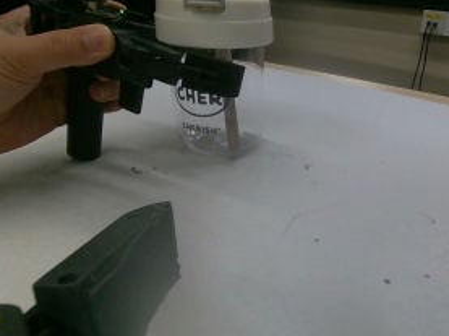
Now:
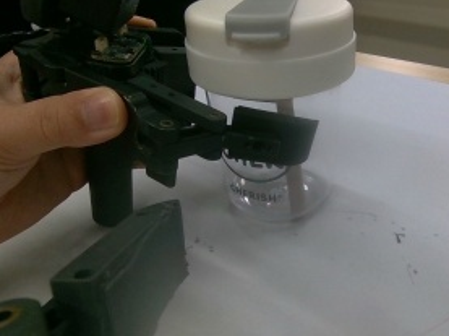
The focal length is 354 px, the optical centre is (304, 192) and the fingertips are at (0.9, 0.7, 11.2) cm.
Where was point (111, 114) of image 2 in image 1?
[104, 40]
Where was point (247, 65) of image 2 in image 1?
[196, 23]
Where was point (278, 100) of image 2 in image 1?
[217, 51]
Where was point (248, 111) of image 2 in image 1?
[197, 55]
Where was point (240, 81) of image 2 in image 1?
[192, 35]
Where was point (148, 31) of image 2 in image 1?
[122, 12]
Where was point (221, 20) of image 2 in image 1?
out of view
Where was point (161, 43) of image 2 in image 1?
[131, 19]
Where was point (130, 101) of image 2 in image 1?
[118, 33]
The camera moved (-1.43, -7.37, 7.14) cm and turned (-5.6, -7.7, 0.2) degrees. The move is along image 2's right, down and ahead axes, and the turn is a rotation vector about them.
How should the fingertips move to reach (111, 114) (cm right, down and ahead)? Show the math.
In image 1: (104, 40)
Lens distortion: small
Corrected for the turn = (104, 40) rotated by (5.6, 7.7, -0.2) degrees = (155, 9)
Shift in y = 9 − 114 = -105 px
Pixels from centre = 9 − 192 = -183 px
Depth = (focal length × move down − pixels from centre × move ahead) ÷ shift = (354 × (-7.37) − (-183) × 7.14) ÷ (-105) = (-2608.98 − (-1306.62)) ÷ (-105) = -1302.36 ÷ (-105) = 12.4 cm
Right of the camera = (x − centre x) × depth ÷ focal length = (111 − 304) × 12.4 ÷ 354 = -6.8 cm
Down from the camera = (y − centre y) × depth ÷ focal length = (114 − 192) × 12.4 ÷ 354 = -2.7 cm
From the fingertips = (right, down, depth) − fingertips = (-6.8, -2.7, 12.4) − (0.9, 0.7, 11.2) = (-7.7, -3.4, 1.2) cm
Between the fingers? no
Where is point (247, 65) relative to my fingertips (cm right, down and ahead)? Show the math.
In image 1: (196, 23)
Lens distortion: small
Corrected for the turn = (196, 23) rotated by (5.6, 7.7, -0.2) degrees = (241, -15)
Shift in y = -15 − 65 = -80 px
Pixels from centre = -15 − 192 = -207 px
Depth = (focal length × move down − pixels from centre × move ahead) ÷ shift = (354 × (-7.37) − (-207) × 7.14) ÷ (-80) = (-2608.98 − (-1477.98)) ÷ (-80) = -1131 ÷ (-80) = 14.1 cm
Right of the camera = (x − centre x) × depth ÷ focal length = (247 − 304) × 14.1 ÷ 354 = -2.3 cm
Down from the camera = (y − centre y) × depth ÷ focal length = (65 − 192) × 14.1 ÷ 354 = -5.1 cm
From the fingertips = (right, down, depth) − fingertips = (-2.3, -5.1, 14.1) − (0.9, 0.7, 11.2) = (-3.2, -5.8, 2.9) cm
Between the fingers? no
